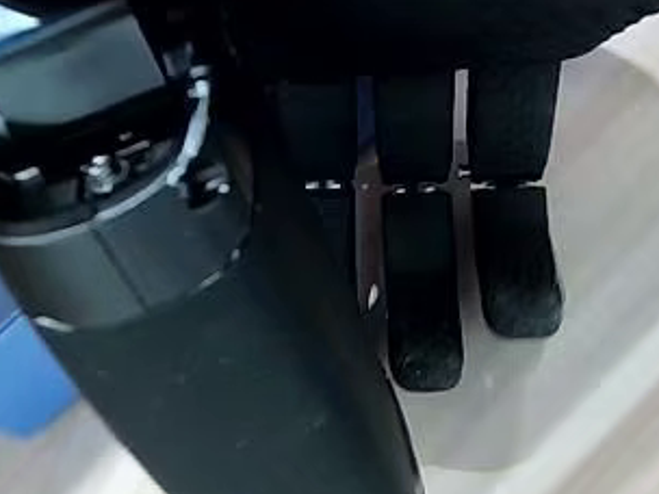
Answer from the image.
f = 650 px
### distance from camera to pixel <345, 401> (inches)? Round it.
3 in

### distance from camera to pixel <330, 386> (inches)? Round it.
3 in

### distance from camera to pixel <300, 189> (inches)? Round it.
3 in

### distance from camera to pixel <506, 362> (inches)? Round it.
6 in

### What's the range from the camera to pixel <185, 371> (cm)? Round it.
6 cm

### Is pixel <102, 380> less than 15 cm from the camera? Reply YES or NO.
YES

